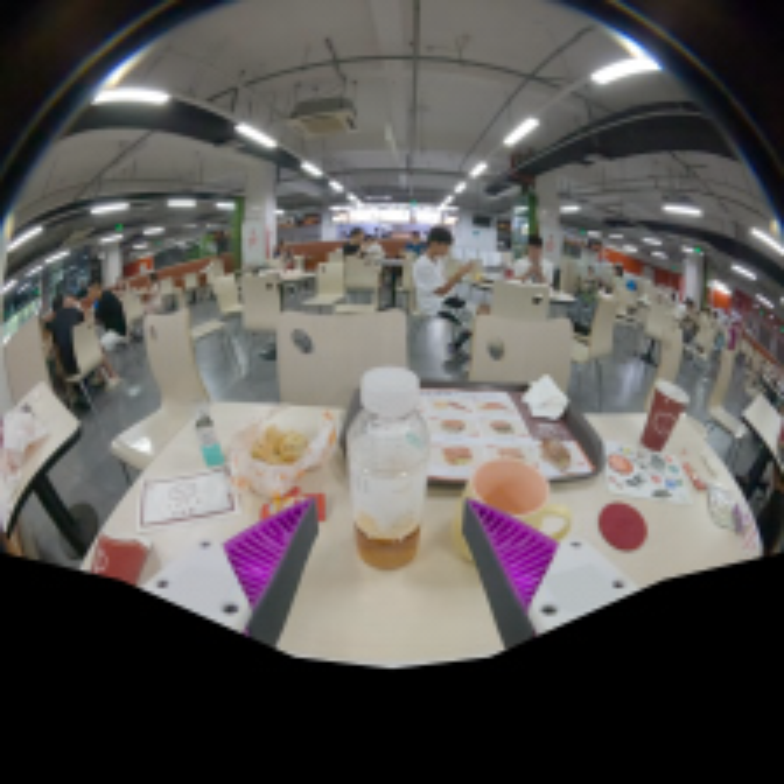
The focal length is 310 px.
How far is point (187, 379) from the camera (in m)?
1.024
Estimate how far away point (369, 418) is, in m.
0.221
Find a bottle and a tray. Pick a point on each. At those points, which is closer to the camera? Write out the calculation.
Bottle: pixel (386, 442), depth ≈ 21.5 cm
Tray: pixel (582, 428), depth ≈ 46.5 cm
Comparison: 21.5 < 46.5
Closer: bottle
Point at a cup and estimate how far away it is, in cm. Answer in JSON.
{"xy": [516, 488], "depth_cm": 30.8}
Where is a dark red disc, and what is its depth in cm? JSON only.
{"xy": [621, 526], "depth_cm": 29.1}
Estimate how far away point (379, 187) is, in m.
6.612
